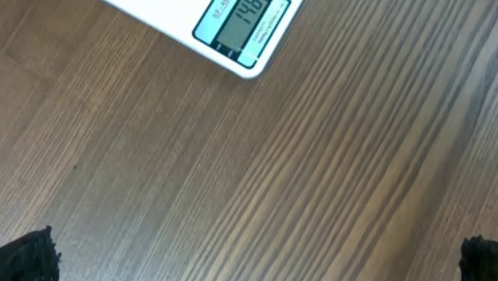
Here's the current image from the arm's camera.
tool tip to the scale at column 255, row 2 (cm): 28
